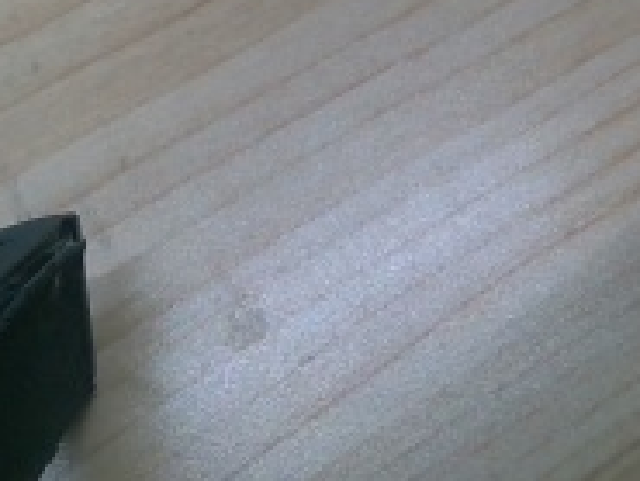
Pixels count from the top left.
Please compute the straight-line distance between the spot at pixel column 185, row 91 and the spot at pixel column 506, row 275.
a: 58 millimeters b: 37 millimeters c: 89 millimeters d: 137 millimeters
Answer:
a
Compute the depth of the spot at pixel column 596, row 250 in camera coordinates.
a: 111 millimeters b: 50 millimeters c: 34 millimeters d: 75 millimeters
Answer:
a
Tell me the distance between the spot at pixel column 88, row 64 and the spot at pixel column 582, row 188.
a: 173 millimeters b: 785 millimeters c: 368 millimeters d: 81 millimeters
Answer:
d
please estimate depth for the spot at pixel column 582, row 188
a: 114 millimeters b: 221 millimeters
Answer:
a
